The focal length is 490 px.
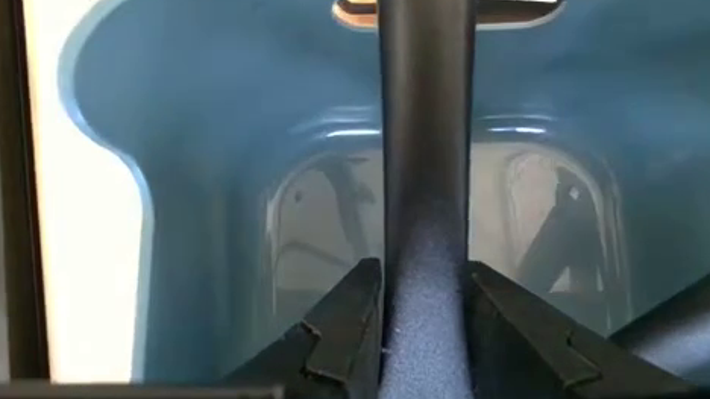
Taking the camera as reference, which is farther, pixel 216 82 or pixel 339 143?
pixel 339 143

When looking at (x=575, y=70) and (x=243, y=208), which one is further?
(x=243, y=208)

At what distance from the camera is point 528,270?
151 mm

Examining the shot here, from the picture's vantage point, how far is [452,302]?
9.1 centimetres

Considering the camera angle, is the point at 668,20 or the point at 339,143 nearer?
the point at 668,20

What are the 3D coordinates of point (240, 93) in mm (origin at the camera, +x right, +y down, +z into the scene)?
(-30, -28, 132)

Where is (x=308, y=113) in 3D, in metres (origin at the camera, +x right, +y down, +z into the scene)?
(-0.014, -0.027, 0.155)

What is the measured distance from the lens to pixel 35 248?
0.569 ft

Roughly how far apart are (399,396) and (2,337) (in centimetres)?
14.3

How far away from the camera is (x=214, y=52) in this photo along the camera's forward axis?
0.115 metres

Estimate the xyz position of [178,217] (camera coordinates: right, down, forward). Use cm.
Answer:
(-4.3, 0.4, 12.2)

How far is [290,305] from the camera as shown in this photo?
156 mm

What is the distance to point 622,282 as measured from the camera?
0.484ft

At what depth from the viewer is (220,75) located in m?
0.122

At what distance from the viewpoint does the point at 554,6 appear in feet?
0.365

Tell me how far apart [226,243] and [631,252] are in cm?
12.4

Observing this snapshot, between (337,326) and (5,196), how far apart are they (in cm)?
15.4

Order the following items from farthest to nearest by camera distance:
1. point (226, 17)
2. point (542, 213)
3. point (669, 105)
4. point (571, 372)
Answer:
point (542, 213) → point (669, 105) → point (226, 17) → point (571, 372)

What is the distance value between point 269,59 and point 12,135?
0.365 feet

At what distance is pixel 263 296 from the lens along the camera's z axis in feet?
0.511

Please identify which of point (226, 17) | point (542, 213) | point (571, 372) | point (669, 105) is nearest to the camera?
point (571, 372)

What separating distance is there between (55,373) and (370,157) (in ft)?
0.411

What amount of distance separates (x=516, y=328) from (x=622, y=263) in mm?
96
